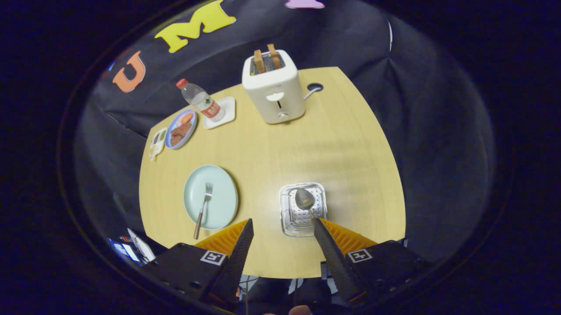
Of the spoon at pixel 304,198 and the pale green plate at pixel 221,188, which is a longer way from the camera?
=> the pale green plate
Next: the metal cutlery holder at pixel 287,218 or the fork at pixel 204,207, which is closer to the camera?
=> the metal cutlery holder
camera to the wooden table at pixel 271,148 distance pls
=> ~14.8 inches
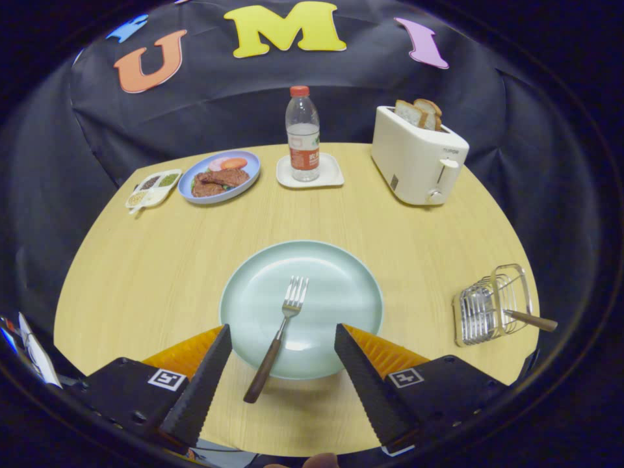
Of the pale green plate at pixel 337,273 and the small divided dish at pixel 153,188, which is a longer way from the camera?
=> the small divided dish
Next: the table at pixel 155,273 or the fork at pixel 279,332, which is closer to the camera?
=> the fork
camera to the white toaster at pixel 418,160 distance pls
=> ~11.7 inches
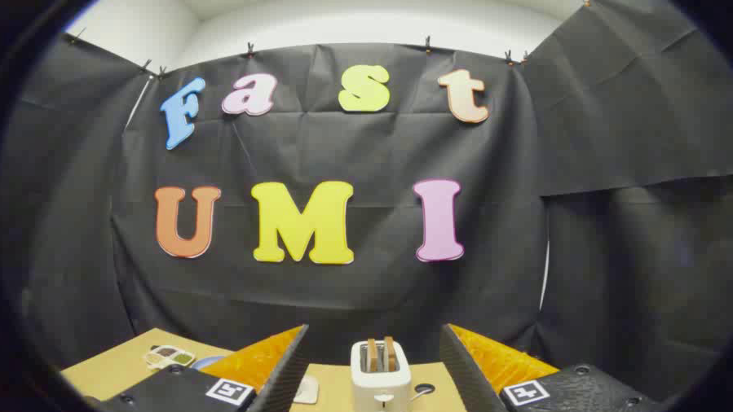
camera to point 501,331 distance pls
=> ~30.1 inches
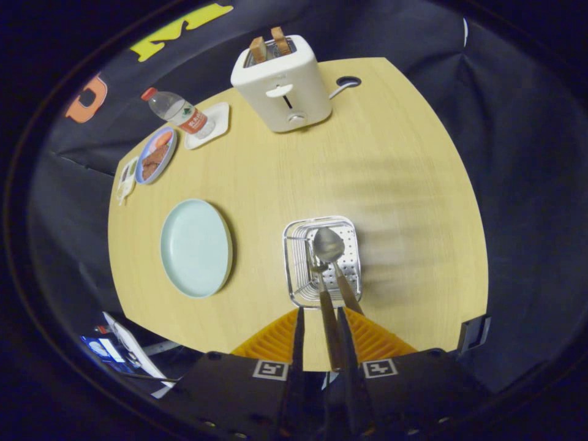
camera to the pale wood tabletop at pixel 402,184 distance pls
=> ~10.6 inches
